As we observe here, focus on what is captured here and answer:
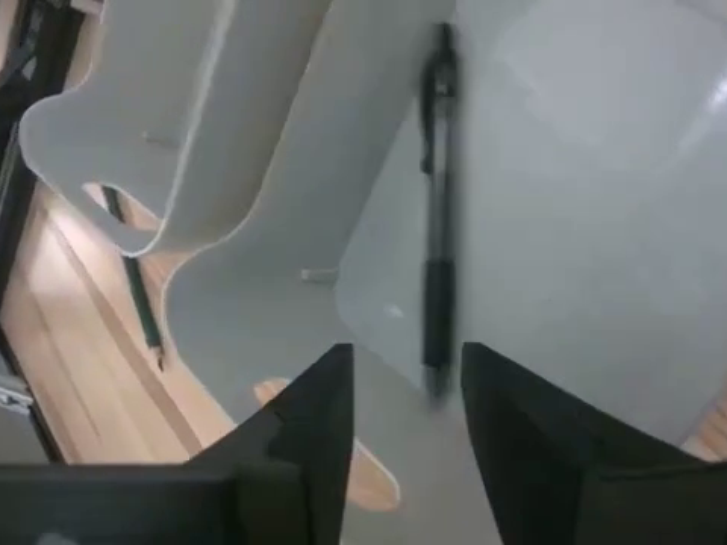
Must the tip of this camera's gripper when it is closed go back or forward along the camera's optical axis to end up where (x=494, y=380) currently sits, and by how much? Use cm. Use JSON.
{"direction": "back", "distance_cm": 2.4}

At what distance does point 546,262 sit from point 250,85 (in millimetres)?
112

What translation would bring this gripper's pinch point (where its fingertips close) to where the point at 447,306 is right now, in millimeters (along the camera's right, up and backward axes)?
(22, 7, -75)

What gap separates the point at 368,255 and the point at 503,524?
0.454ft

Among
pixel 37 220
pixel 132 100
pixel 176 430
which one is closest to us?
pixel 132 100

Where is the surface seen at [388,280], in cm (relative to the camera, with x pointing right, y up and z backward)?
(1.0, -0.4, -20.5)

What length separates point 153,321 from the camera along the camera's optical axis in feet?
1.03

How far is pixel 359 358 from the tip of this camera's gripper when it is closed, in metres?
0.09

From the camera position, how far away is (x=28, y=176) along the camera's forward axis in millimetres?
422

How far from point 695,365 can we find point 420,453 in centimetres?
8.8

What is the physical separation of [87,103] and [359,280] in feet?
0.55

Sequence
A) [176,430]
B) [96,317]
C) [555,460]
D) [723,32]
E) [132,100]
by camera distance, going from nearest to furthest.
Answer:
[555,460]
[723,32]
[132,100]
[176,430]
[96,317]

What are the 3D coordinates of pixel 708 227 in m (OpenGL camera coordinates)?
(0.099, 0.013, -0.141)

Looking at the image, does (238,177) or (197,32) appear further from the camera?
(197,32)

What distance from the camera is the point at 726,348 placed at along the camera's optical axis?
140 millimetres

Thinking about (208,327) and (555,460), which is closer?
(555,460)

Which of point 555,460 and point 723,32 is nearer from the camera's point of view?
point 555,460

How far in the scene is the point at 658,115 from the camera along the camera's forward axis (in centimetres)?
14.9

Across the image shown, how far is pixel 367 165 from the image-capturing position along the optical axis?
201mm

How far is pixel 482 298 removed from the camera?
0.18 metres

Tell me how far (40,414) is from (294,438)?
0.45 m

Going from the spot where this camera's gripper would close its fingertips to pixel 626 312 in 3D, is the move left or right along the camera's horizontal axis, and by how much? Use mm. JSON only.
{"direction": "right", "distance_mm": 72}

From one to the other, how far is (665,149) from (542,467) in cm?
12.1

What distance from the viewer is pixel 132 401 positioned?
32.9 cm

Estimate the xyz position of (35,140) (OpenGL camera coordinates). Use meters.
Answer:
(-0.154, 0.062, -0.229)

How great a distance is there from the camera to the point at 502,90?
17.7 centimetres

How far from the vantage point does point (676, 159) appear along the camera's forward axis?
0.15 meters
